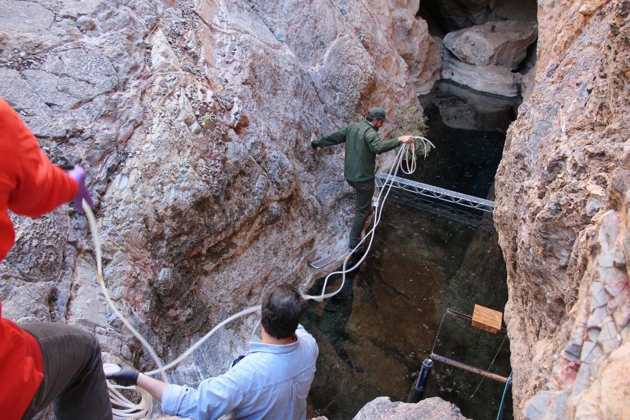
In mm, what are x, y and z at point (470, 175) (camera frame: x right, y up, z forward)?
(2619, 584, 7399)

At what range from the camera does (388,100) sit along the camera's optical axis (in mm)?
7418

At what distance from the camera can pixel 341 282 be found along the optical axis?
16.3ft

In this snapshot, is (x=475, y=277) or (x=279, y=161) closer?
(x=279, y=161)

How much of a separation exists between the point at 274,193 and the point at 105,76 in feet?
5.91

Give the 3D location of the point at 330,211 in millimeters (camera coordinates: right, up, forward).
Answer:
(197, -18, 5455)

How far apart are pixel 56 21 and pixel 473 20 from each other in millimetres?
13149

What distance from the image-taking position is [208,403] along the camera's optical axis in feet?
6.24

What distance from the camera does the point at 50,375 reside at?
4.61ft

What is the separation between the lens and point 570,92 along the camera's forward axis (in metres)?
3.17

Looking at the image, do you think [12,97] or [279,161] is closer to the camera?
[12,97]

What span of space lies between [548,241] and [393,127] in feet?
17.6

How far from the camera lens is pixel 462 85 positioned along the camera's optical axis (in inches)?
477

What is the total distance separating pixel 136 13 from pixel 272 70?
155 centimetres

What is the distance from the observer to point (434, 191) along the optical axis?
6313 millimetres

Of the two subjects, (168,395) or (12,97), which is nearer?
(168,395)

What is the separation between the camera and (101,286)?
2888mm

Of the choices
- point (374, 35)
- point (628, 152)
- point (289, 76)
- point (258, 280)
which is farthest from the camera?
point (374, 35)

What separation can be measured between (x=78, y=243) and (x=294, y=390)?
6.02 ft

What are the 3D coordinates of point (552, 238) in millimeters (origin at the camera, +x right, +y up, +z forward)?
(1334, -162, 2479)

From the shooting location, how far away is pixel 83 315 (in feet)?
8.95

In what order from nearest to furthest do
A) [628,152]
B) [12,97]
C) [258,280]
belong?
[628,152] → [12,97] → [258,280]

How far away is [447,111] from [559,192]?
8.29 m
